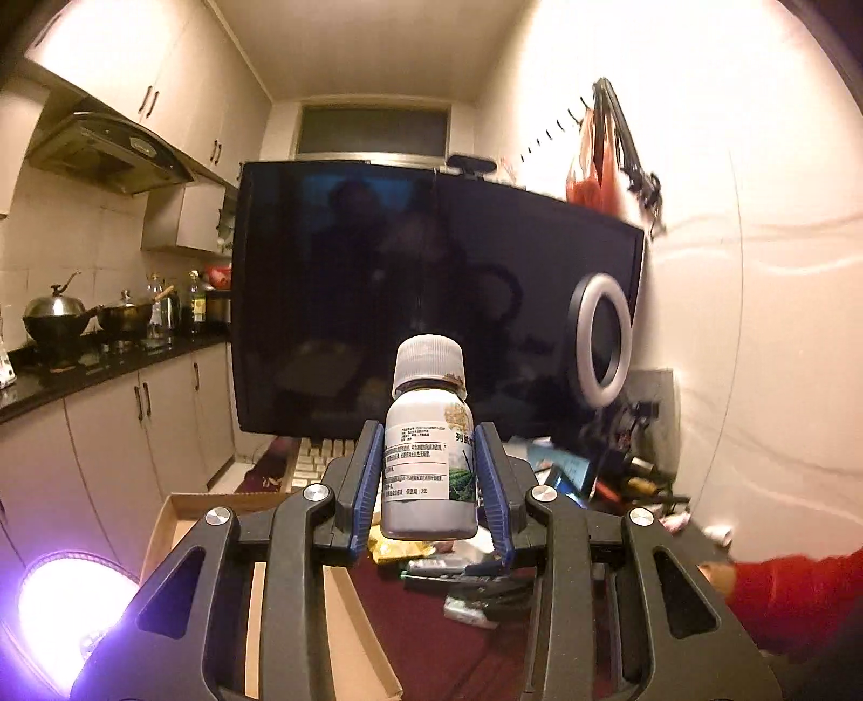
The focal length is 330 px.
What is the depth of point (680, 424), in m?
0.442
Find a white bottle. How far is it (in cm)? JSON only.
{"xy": [430, 473], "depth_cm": 9.8}
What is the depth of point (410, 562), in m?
0.309
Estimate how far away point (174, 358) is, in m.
1.097
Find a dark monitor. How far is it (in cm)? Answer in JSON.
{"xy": [355, 259], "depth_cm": 46.7}
